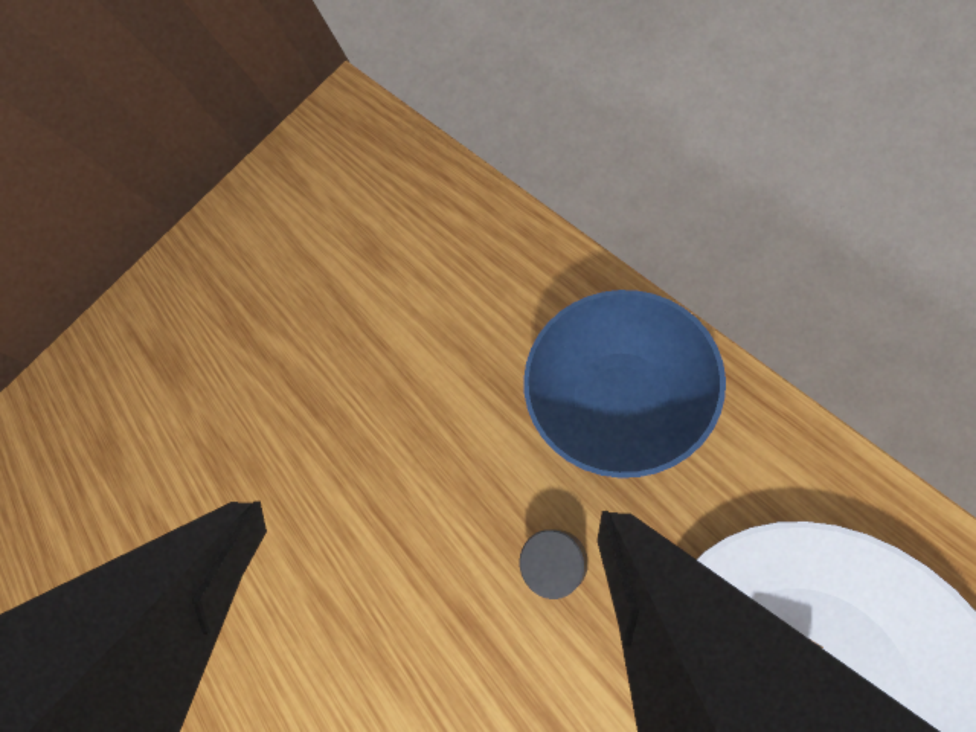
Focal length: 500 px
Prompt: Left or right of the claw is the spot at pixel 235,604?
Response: Left, I think.

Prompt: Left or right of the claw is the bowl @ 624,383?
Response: Right, I think.

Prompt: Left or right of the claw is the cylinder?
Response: Right, I think.

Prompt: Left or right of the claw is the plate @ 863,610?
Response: Right, I think.

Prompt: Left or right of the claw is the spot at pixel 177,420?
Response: Left, I think.

